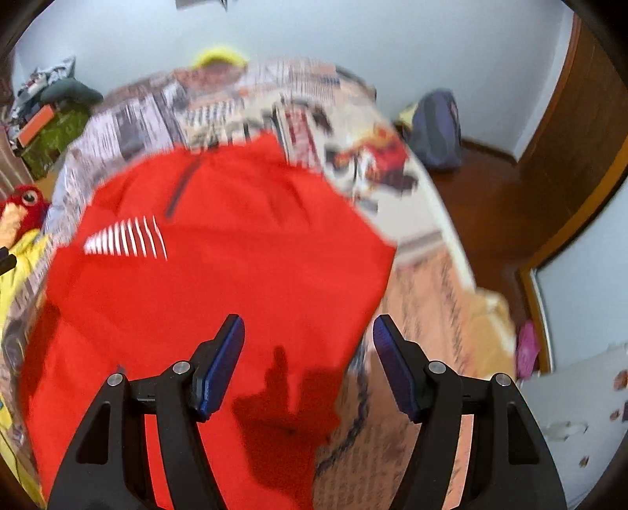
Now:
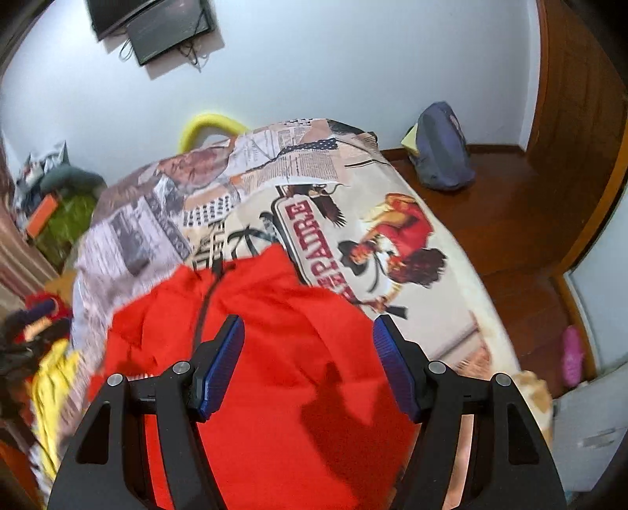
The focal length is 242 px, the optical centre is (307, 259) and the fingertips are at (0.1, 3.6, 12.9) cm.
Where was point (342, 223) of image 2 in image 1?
[332, 134]
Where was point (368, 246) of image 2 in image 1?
[351, 155]
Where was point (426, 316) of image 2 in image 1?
[395, 215]
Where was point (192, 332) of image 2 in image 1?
[175, 191]
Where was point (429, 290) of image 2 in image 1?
[401, 199]
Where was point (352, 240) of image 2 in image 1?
[338, 148]
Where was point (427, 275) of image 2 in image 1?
[400, 183]
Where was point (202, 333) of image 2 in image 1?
[184, 191]
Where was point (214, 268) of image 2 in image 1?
[209, 148]
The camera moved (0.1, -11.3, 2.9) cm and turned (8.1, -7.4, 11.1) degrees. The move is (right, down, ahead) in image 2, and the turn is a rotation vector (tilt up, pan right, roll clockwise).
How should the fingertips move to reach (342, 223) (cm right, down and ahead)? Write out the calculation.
In image 1: (332, 134)
Lens distortion: too large to triangulate
Depth ≈ 36.3 cm
Right of the camera ≈ 5.5 cm
Down from the camera ≈ -5.6 cm
Offset = (right, down, depth) - fingertips = (5.5, -5.6, 36.3) - (0.1, 3.6, 12.9) = (5.4, -9.2, 23.4) cm
Would the fingertips close on that exact spot? no
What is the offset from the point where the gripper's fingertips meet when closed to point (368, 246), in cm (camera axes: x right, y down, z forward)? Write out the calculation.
In image 1: (351, 155)
Lens distortion: too large to triangulate
Depth ≈ 34.4 cm
Right of the camera ≈ 8.9 cm
Down from the camera ≈ -1.9 cm
Offset = (right, down, depth) - fingertips = (8.9, -1.9, 34.4) - (0.1, 3.6, 12.9) = (8.8, -5.5, 21.5) cm
Would the fingertips close on that exact spot? no
